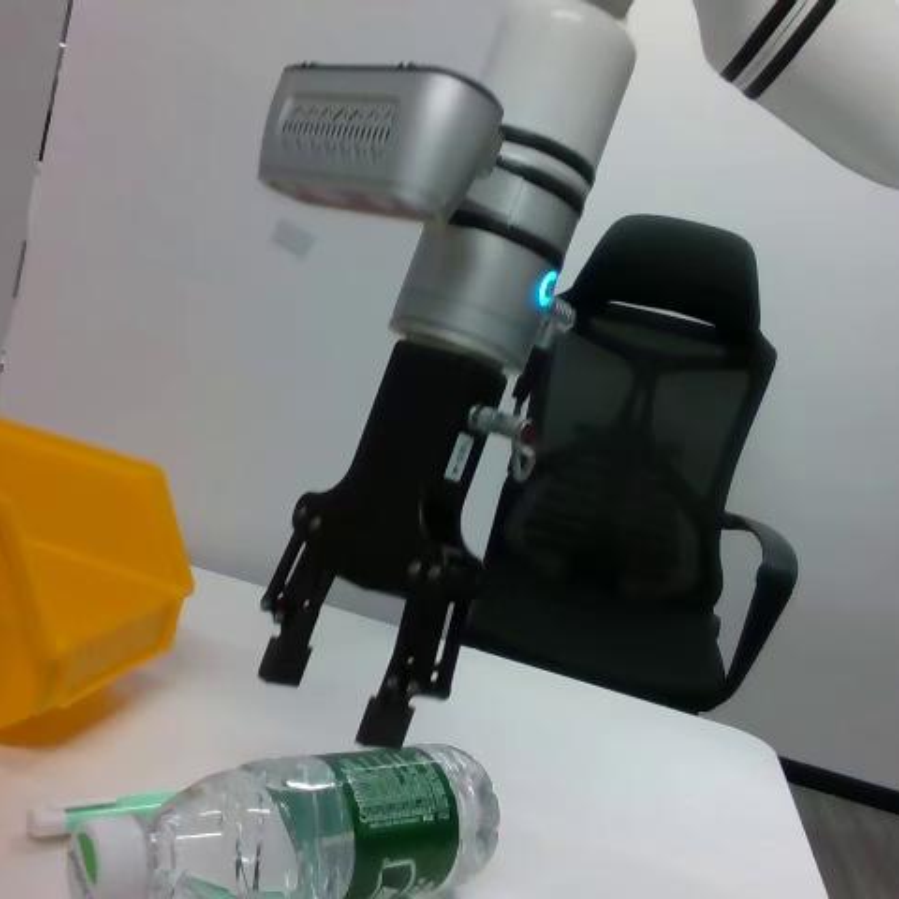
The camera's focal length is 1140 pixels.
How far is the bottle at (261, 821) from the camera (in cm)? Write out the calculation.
Real size ≈ 18.3 cm
Edge pixels: (51, 821), (499, 821)
Size in pixels = 499 - 51 = 448 px
Depth = focal length * real size / size in pixels = 1140 * 18.3 / 448 = 46.6 cm
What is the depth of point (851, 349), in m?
2.60
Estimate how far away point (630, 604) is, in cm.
230.2
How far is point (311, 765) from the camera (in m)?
0.45
